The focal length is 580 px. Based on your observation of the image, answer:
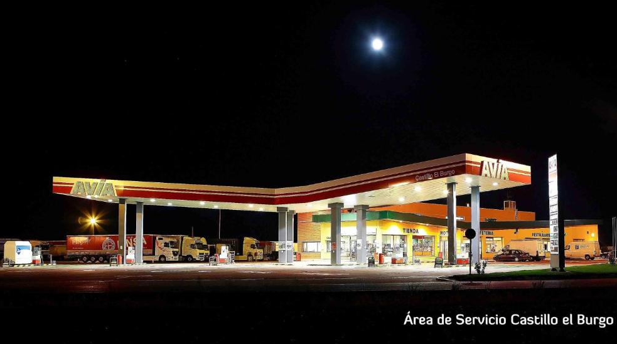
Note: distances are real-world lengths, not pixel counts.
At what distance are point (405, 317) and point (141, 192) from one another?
34.3 meters

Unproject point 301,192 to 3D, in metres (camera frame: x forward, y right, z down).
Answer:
(45.01, -0.53, 1.62)

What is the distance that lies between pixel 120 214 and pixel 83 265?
17.9 ft

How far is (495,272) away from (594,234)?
40.0 metres

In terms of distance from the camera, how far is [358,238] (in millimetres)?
44577

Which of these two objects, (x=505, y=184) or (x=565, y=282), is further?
(x=505, y=184)

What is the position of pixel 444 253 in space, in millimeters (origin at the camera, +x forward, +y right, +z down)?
(58003, 13674, 8192)

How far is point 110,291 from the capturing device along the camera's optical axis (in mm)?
18599

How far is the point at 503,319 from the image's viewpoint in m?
11.4

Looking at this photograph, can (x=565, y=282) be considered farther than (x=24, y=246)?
No

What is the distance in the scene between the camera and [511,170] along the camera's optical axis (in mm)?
33342

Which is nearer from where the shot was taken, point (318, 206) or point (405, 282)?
point (405, 282)

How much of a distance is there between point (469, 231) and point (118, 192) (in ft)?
89.6

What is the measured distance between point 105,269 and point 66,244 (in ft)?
69.0

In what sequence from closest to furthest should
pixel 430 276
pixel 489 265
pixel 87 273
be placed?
pixel 430 276
pixel 87 273
pixel 489 265

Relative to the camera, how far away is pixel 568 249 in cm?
5619

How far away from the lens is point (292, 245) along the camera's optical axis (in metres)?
48.5

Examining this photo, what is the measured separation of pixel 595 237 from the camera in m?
61.9

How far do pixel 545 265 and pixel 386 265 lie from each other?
1143 cm

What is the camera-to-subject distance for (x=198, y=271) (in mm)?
33578

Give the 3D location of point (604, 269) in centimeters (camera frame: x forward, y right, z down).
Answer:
(2859, 1467, 485)

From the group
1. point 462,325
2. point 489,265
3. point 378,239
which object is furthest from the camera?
point 378,239

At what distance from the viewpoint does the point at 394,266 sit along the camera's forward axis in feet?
131
